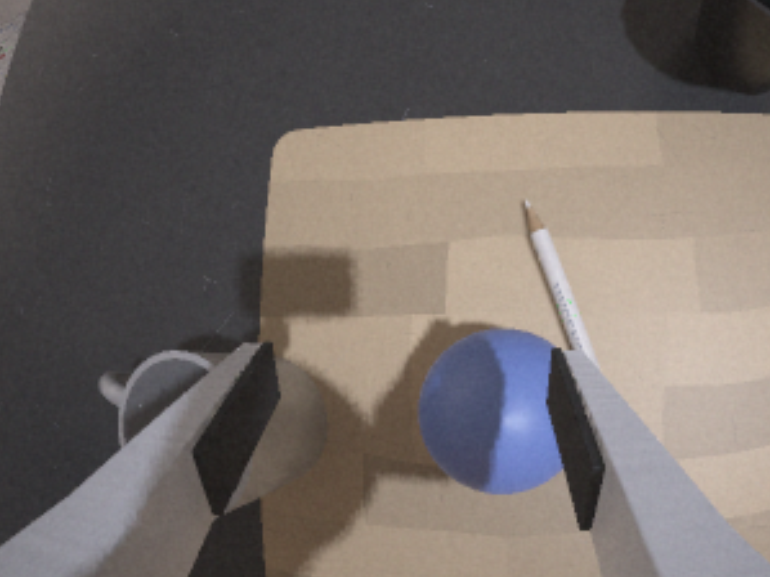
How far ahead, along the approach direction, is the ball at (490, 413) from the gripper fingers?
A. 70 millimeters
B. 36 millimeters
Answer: B. 36 millimeters
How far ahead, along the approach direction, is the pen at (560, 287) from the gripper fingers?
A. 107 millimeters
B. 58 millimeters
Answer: A. 107 millimeters
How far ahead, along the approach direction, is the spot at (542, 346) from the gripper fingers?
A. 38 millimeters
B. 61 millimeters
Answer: B. 61 millimeters
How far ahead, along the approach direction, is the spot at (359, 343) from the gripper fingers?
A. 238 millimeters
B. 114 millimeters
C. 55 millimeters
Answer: B. 114 millimeters
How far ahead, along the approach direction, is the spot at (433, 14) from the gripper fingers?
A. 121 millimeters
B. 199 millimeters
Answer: B. 199 millimeters
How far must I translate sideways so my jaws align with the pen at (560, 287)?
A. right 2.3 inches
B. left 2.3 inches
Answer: A. right 2.3 inches
